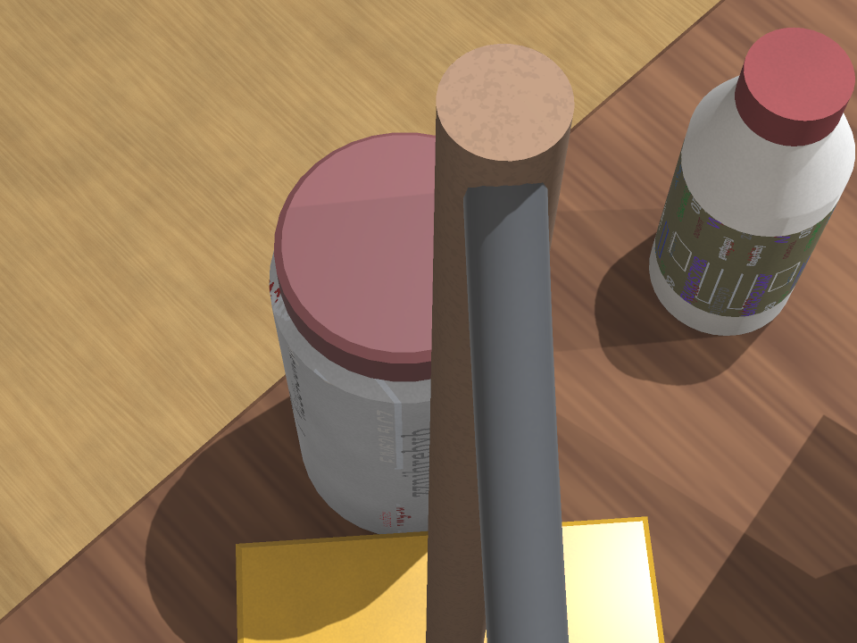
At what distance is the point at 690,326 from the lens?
0.511 m

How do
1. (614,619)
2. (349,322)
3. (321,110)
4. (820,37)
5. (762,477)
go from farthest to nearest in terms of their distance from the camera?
1. (321,110)
2. (762,477)
3. (614,619)
4. (820,37)
5. (349,322)

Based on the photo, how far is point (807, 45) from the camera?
0.417 meters

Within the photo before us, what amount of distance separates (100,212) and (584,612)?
0.978 meters

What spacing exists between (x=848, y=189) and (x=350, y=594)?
22.6 centimetres

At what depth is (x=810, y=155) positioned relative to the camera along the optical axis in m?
0.424

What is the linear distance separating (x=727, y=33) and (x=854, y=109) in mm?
54

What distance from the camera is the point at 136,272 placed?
133.1cm

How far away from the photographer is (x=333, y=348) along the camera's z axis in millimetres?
361

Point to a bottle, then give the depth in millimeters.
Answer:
[755, 184], 431 millimeters

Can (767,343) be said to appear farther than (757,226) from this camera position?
Yes

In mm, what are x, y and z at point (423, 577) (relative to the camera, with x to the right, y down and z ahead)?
(-1, 77, 460)

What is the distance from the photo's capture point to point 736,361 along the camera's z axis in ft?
1.662

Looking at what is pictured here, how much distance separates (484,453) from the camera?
189 millimetres

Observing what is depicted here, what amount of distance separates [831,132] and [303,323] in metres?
0.163

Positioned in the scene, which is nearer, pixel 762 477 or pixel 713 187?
pixel 713 187

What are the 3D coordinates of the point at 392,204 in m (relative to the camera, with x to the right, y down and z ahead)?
(-0.009, -0.028, 0.373)

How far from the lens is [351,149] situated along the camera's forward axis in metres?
0.379
